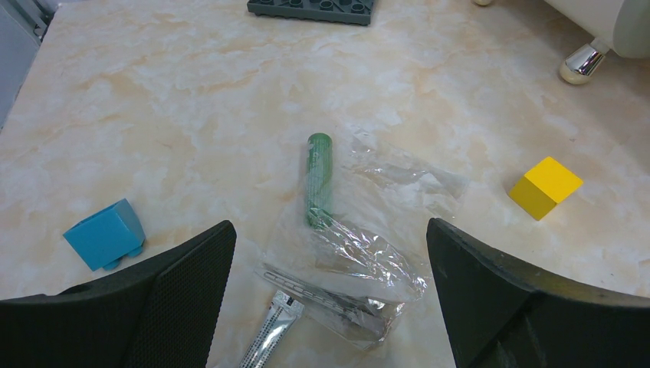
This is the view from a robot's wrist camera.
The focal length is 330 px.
What's the camera depth reading for the point at (113, 279)?
Answer:
Seen from the camera, the point at (113, 279) lies at a depth of 3.1 inches.
What's the camera depth reading for the point at (516, 281)?
Answer:
Seen from the camera, the point at (516, 281) lies at a depth of 3.2 inches.
What's the camera depth reading for the point at (338, 64)?
Answer:
Seen from the camera, the point at (338, 64) lies at a depth of 11.8 inches.
What's the camera depth reading for the point at (22, 24)?
Answer:
Seen from the camera, the point at (22, 24) lies at a depth of 15.6 inches.
What's the camera depth reading for the point at (32, 285)?
Answer:
Seen from the camera, the point at (32, 285) lies at a depth of 8.3 inches.
What's the camera depth reading for the point at (619, 186)?
Answer:
Seen from the camera, the point at (619, 186) lies at a depth of 8.7 inches.
Guess how far the point at (234, 297) is from the lens.
Answer:
The distance between the lens and the point at (234, 297) is 7.9 inches.
